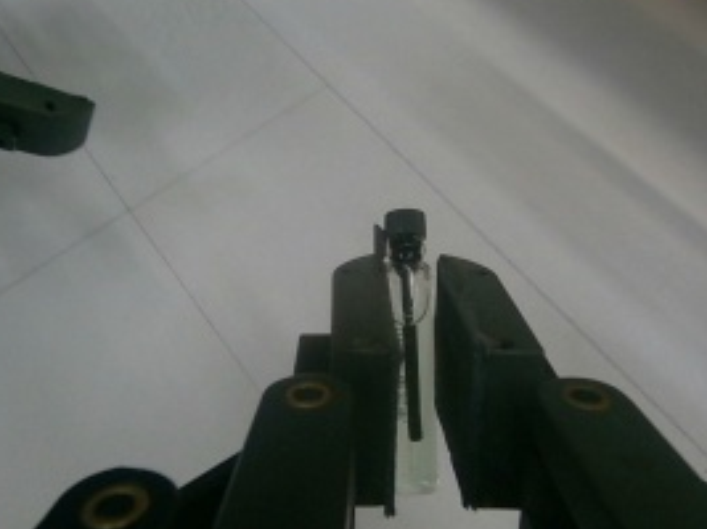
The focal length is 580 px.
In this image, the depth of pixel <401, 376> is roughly 91 millimetres.
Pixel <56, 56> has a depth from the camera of 250 millimetres.
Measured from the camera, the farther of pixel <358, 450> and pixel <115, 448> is pixel <115, 448>.
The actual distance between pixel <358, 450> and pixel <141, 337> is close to 136 millimetres.
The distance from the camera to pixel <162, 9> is 260 millimetres.
